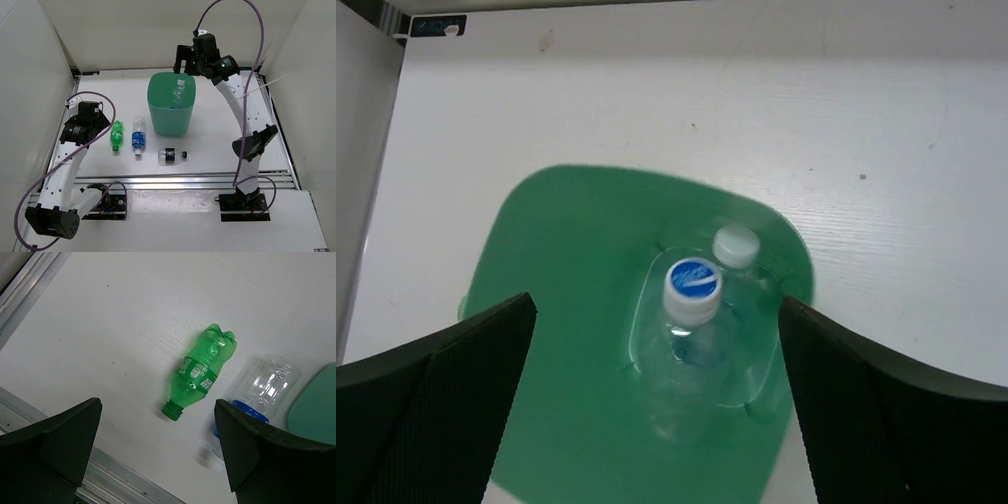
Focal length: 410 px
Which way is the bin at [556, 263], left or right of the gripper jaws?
For the bin at [556, 263], it's left.
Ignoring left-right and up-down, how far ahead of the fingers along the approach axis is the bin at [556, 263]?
Estimated 12.1 cm.
